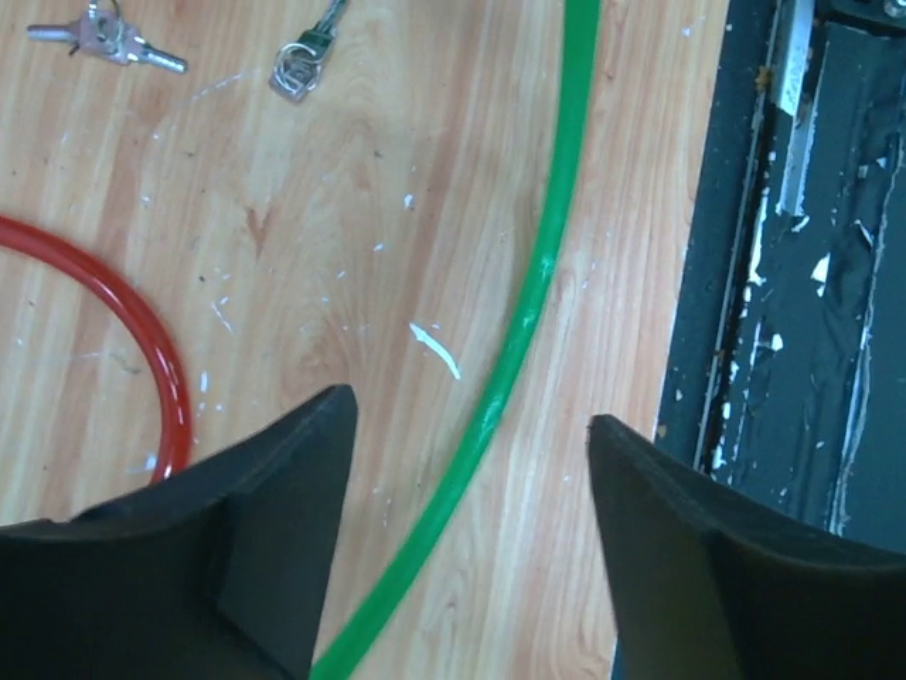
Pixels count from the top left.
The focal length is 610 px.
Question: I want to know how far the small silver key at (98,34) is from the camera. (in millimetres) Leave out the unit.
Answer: 277

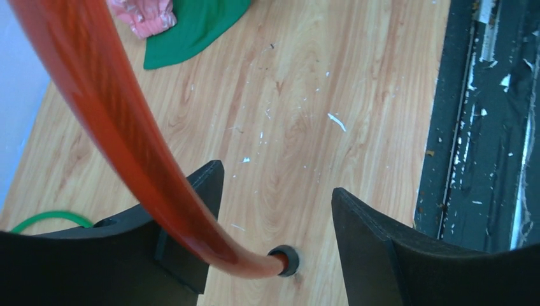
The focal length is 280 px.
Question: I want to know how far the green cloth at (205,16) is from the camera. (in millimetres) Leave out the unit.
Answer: 444

